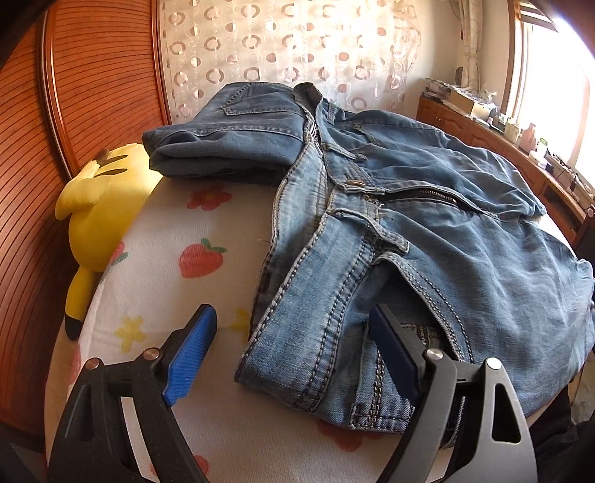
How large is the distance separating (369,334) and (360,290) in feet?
0.087

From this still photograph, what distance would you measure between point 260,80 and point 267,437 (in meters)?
2.119

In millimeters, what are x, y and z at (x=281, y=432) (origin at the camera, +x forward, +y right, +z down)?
(83, -5, 85)

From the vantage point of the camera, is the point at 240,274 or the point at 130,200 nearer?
the point at 240,274

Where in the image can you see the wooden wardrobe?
[44,148]

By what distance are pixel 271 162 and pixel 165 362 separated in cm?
15.7

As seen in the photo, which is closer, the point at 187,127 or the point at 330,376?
the point at 330,376

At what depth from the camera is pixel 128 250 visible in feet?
0.522

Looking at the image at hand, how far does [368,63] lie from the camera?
142.2 centimetres

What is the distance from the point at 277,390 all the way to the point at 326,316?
0.041 metres

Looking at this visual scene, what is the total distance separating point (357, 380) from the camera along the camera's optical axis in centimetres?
9.1

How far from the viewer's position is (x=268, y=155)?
0.170 meters

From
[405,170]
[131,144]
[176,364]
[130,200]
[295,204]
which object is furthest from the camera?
[131,144]

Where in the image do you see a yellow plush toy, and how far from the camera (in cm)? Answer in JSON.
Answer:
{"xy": [100, 208], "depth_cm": 30.3}

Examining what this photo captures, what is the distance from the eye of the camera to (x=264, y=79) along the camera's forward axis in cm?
153.7

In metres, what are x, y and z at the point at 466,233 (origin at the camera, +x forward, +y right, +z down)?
(0.151, 0.144, -0.014)

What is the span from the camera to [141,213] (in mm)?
192

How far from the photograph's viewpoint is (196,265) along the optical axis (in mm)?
151

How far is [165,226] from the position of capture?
178 millimetres
